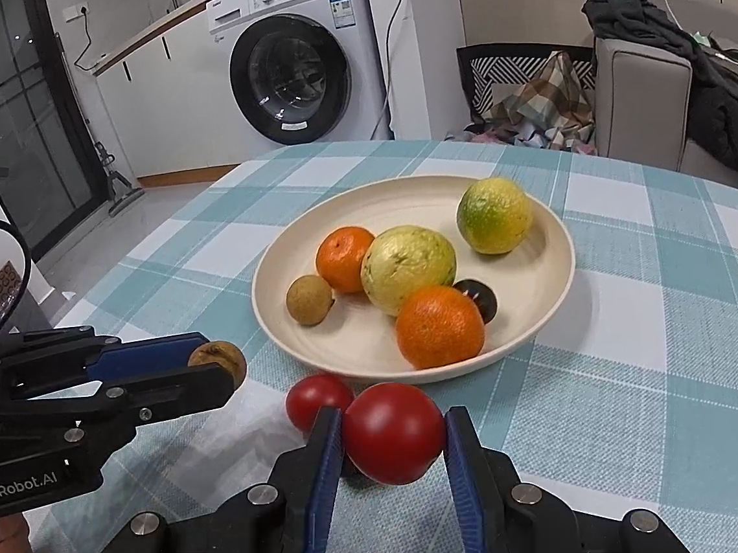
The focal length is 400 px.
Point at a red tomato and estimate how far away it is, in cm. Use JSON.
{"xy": [392, 431], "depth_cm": 10.7}
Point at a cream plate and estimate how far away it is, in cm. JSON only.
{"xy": [353, 344], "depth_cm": 22.0}
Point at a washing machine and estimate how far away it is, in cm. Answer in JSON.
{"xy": [295, 37], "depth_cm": 95.6}
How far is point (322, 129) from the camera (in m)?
1.156
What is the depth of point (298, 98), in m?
1.273
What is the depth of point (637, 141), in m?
0.687
